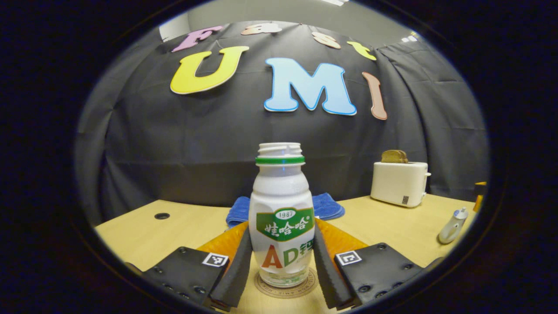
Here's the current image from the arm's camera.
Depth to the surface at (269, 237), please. 9.2 cm
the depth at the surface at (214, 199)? 44.8 cm
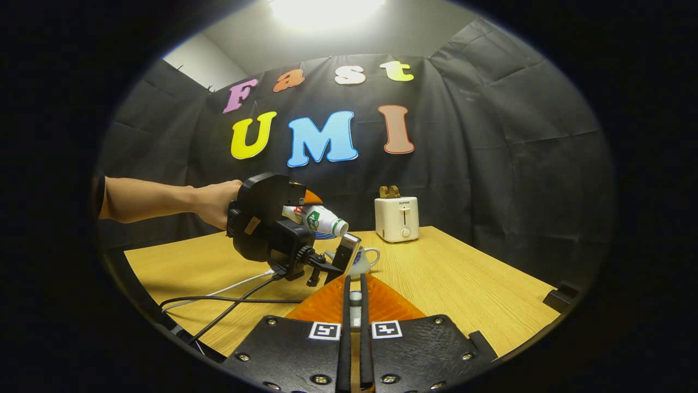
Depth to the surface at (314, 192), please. 80.6 cm
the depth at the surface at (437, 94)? 69.7 cm
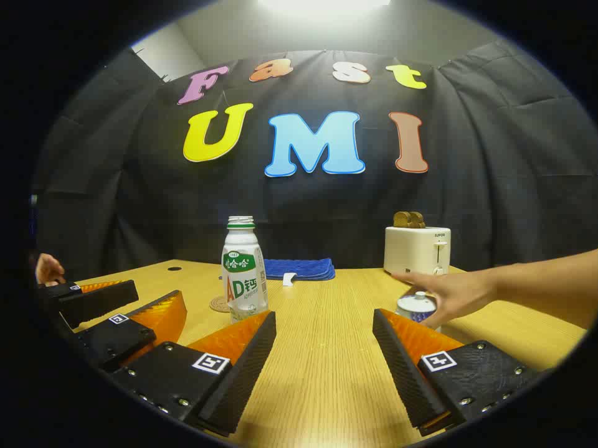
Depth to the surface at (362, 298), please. 38.1 cm
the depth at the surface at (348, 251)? 66.8 cm
